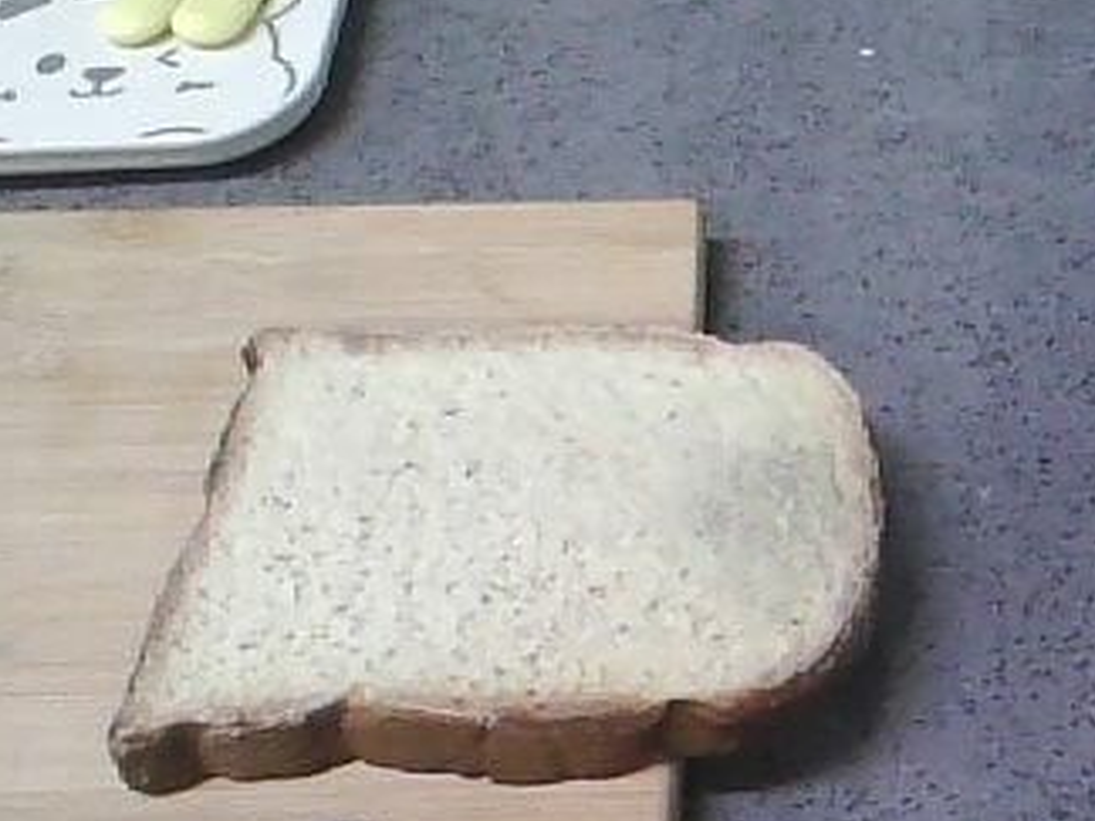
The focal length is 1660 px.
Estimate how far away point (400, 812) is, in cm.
30.9
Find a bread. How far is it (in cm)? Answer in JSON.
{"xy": [532, 555], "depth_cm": 32.8}
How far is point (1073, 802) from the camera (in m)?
0.324
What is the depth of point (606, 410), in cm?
35.5
